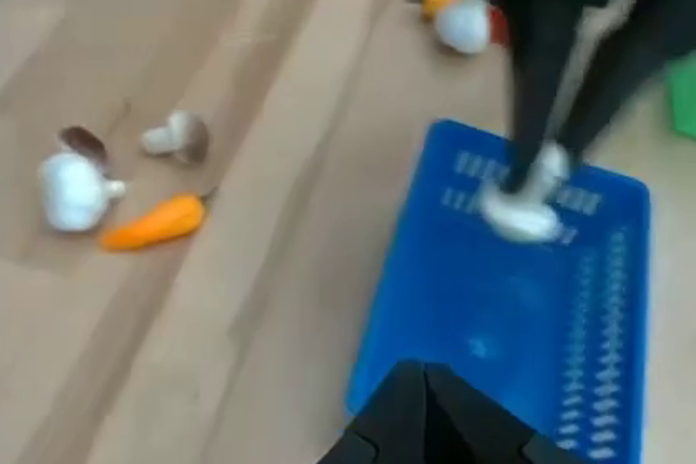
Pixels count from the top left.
Question: In this image, is the mushroom located at [519, 215] less than 20 cm from the tips of the fingers? True or false?
Answer: True.

